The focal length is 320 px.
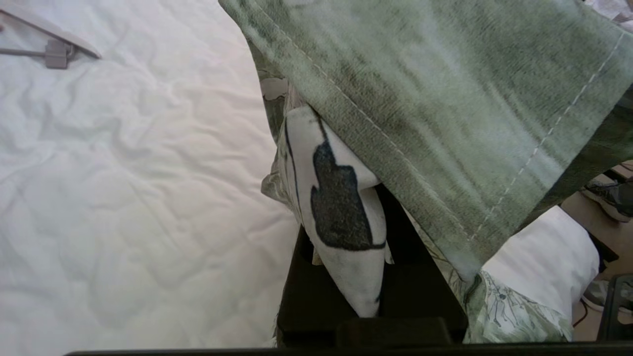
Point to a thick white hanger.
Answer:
[49,44]

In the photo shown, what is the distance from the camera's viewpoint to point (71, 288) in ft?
1.185

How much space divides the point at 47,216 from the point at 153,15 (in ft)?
1.496

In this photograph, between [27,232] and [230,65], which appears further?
[230,65]

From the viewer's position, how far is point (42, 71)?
1.683 feet

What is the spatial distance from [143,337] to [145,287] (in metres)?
0.052

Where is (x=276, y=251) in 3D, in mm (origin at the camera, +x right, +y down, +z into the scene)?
(-53, 92, 422)

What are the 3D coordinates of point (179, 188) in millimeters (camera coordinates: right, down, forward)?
(-188, 9, 440)

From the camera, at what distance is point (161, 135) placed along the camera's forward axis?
48.7 cm

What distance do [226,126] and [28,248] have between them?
294mm

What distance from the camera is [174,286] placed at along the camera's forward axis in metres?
0.372

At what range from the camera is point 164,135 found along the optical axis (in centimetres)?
48.8

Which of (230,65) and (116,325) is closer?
(116,325)

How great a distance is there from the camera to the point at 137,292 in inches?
14.29

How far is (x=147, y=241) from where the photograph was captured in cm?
39.4

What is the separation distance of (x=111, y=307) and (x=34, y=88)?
0.377 meters

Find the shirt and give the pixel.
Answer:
(445, 99)

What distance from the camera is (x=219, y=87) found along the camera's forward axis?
573 millimetres

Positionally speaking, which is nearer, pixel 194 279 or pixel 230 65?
pixel 194 279
